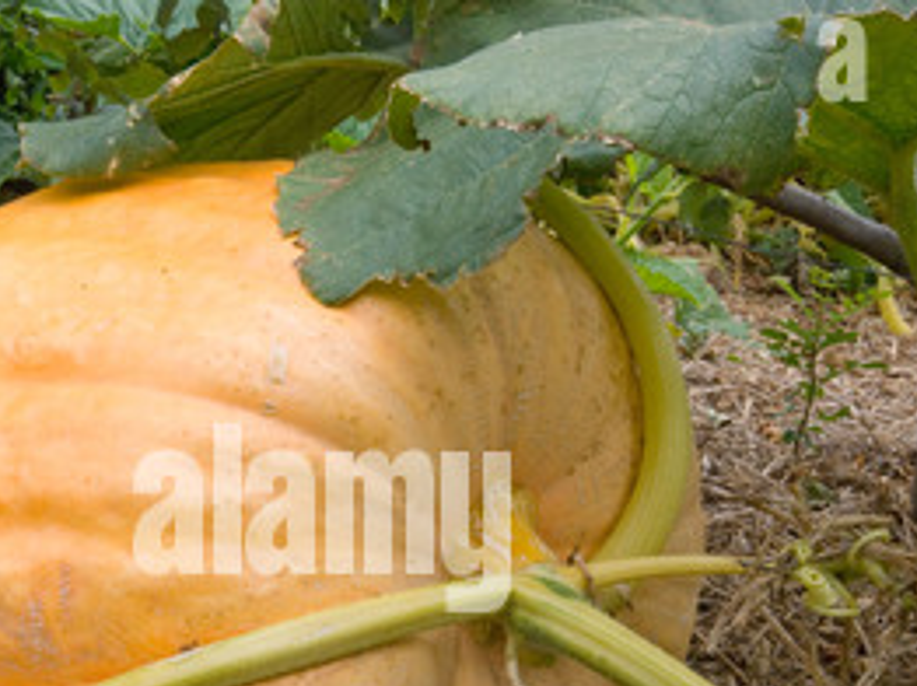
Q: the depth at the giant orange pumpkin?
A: 4.9 feet
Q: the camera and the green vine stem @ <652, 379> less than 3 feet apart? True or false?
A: false
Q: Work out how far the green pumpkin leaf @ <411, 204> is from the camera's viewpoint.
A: 5.2 feet
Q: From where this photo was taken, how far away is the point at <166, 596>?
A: 4.9 feet
